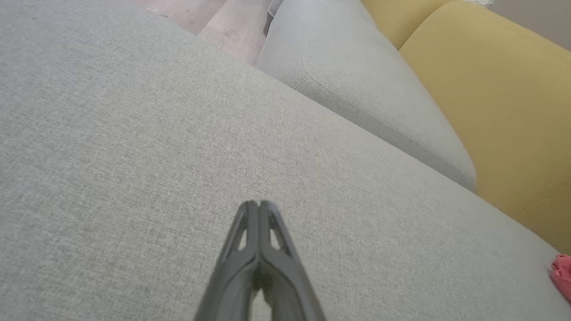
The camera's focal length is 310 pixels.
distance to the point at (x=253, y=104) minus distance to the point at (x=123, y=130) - 11.9 cm.
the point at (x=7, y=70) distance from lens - 18.7 cm.
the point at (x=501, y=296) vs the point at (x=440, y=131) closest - The point at (x=501, y=296).
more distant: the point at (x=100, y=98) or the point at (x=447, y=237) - The point at (x=447, y=237).
